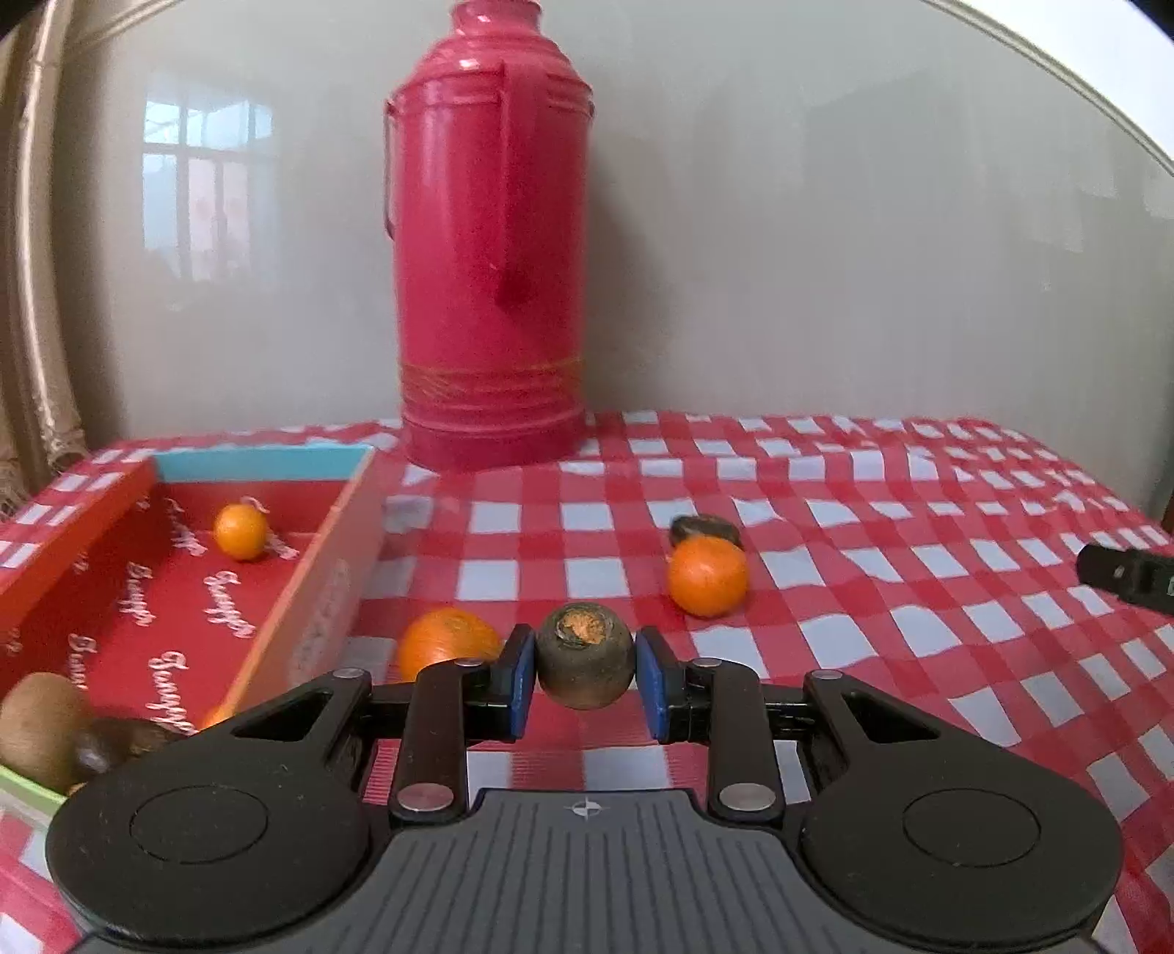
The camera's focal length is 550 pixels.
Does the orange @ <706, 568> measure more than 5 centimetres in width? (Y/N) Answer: N
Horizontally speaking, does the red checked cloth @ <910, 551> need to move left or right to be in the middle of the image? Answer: Left
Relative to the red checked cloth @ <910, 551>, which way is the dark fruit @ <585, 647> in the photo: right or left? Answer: Left
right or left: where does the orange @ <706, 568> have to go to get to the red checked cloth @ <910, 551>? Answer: Right
